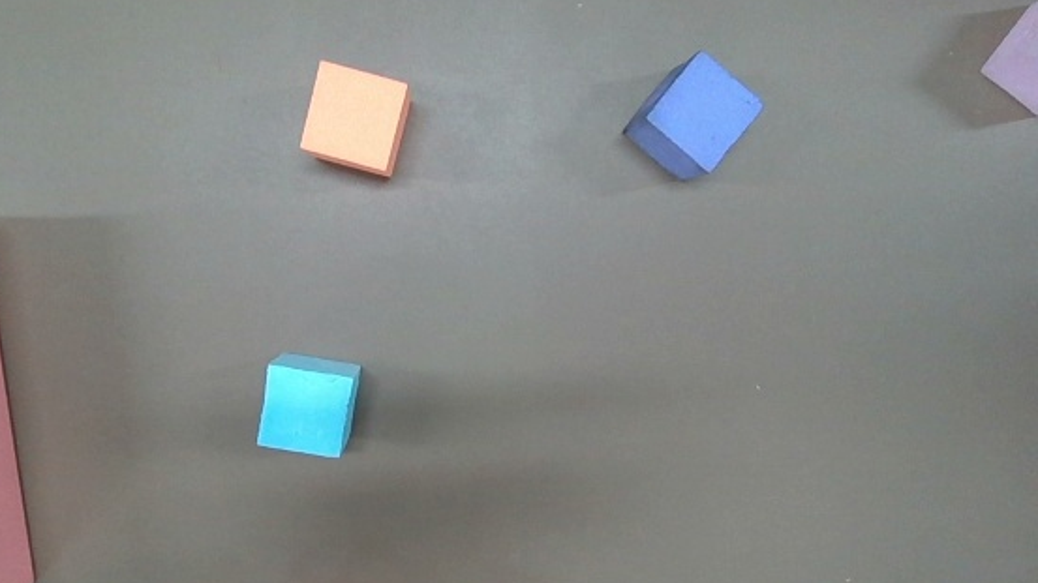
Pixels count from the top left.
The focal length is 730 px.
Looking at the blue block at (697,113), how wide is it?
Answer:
6.4 centimeters
